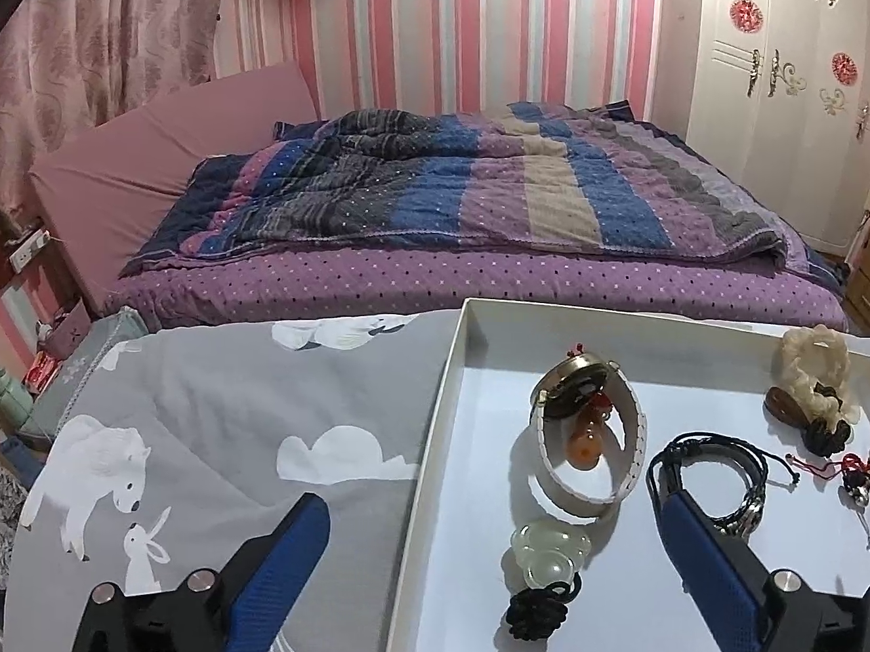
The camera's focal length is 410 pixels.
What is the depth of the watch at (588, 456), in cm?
19.1
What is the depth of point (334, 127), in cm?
135.7
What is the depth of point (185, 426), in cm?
20.4
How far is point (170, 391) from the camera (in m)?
0.221
